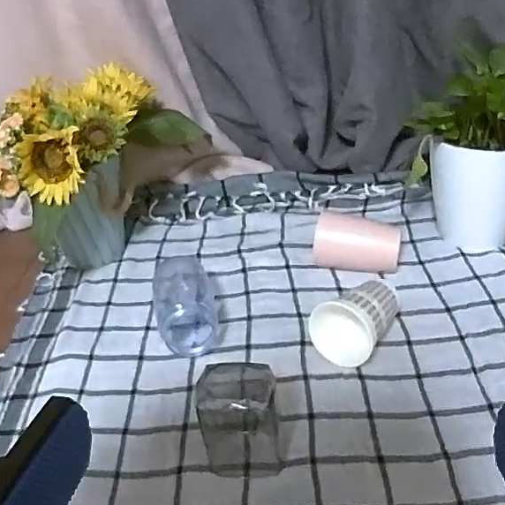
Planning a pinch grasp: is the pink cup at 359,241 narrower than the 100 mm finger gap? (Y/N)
Y.
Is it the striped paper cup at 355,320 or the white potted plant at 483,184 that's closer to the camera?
The striped paper cup.
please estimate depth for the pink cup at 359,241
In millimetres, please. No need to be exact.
Approximately 649 mm.
